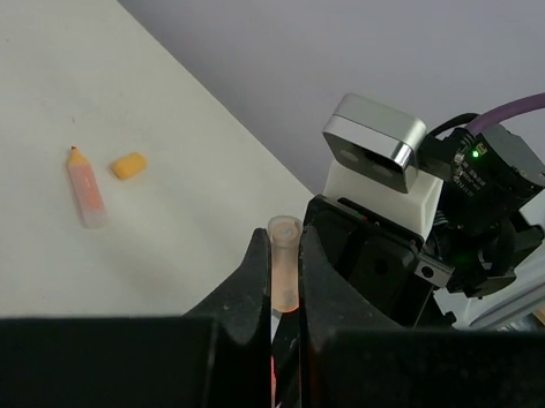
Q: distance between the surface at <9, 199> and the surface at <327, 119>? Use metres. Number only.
0.526
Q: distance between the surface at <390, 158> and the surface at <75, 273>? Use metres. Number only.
0.344
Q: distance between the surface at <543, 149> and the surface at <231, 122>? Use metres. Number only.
0.512
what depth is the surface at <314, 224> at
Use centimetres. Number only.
22.5
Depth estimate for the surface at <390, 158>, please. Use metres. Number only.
0.186
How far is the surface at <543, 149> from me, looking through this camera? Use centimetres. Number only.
70.3
